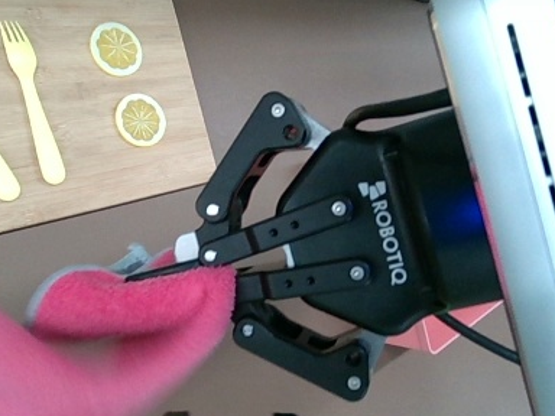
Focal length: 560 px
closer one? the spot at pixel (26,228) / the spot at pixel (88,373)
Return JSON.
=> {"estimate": "spot at pixel (88,373)"}
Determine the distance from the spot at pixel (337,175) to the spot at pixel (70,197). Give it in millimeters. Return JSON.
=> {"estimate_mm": 436}
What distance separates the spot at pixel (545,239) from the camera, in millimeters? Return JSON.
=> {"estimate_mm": 129}
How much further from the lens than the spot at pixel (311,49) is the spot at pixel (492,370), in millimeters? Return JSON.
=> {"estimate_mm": 234}
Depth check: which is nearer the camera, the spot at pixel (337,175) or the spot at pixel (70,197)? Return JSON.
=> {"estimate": "spot at pixel (337,175)"}
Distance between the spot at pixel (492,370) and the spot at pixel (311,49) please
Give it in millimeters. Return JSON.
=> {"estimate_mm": 702}
